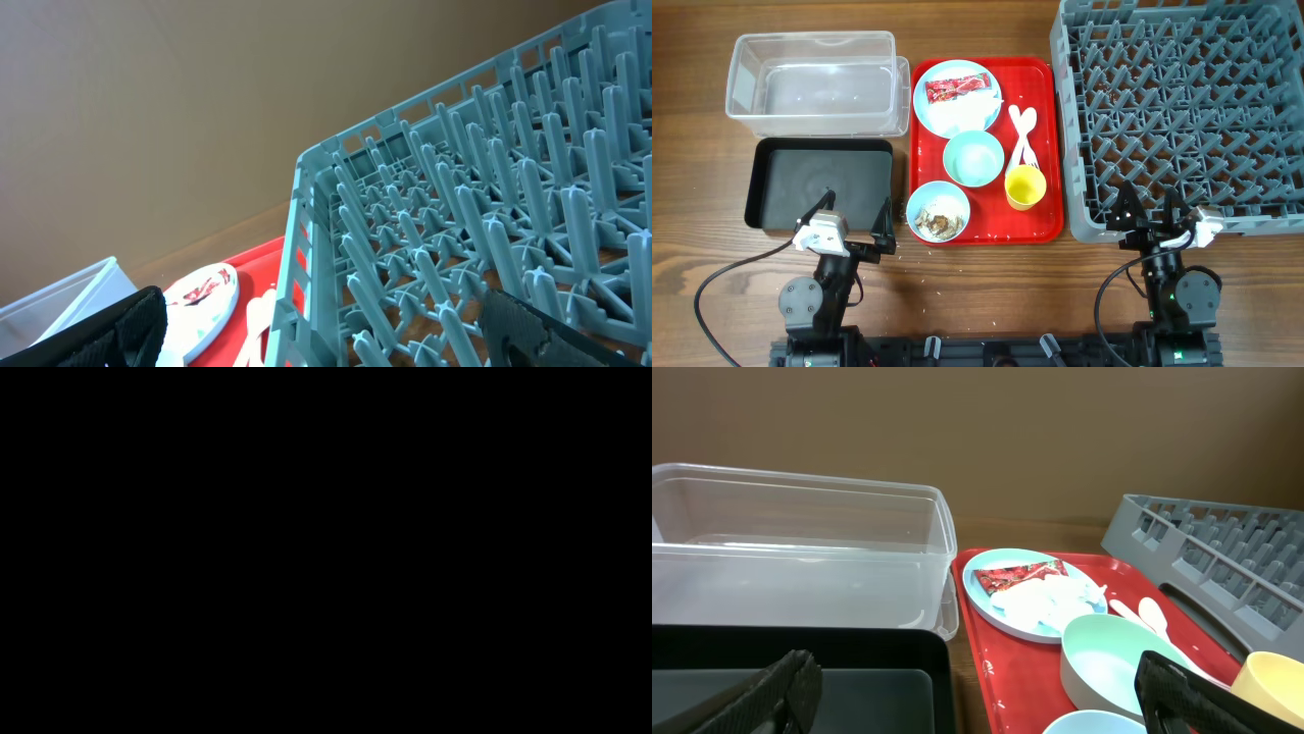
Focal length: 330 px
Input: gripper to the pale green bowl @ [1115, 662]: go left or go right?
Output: My answer: right.
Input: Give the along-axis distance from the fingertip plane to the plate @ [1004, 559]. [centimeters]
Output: Approx. 35.1 centimeters.
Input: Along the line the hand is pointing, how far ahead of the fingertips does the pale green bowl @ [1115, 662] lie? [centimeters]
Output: Around 18.0 centimeters to go.
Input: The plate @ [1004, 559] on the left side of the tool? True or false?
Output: False.
